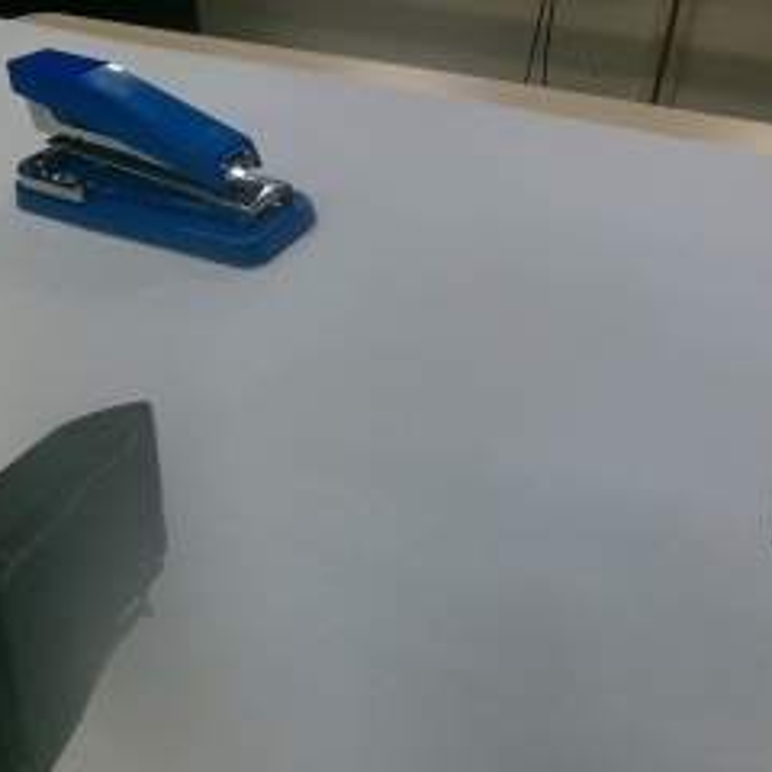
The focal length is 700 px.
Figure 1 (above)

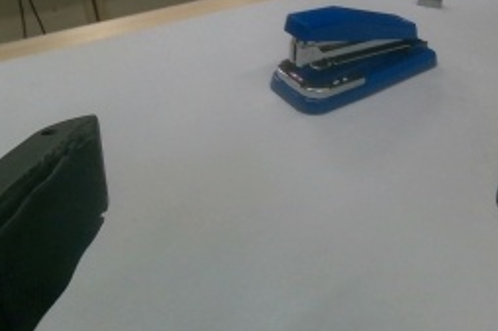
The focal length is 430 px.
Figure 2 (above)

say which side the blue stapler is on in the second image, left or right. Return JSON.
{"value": "right"}

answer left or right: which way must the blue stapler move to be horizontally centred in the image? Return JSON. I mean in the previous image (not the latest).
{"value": "right"}

